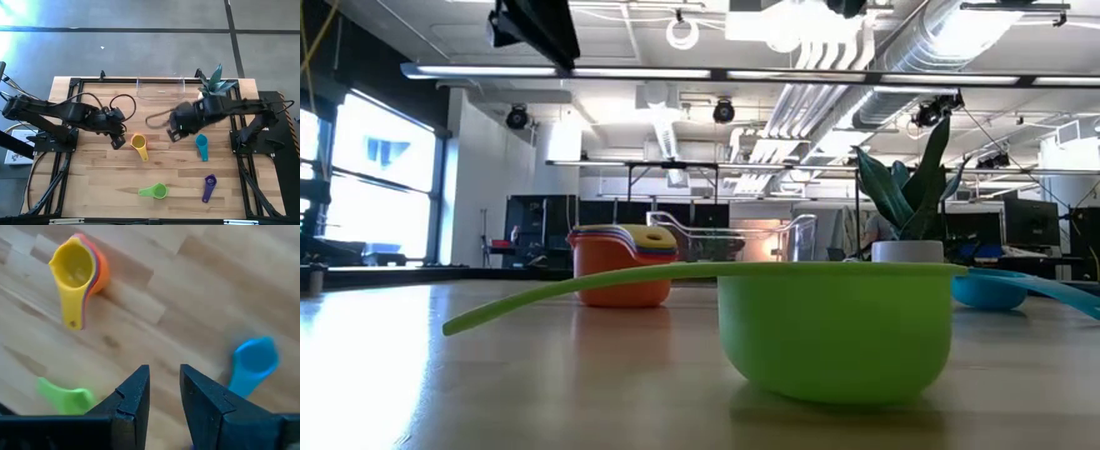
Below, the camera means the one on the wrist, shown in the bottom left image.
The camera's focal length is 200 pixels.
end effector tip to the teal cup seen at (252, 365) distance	269 mm
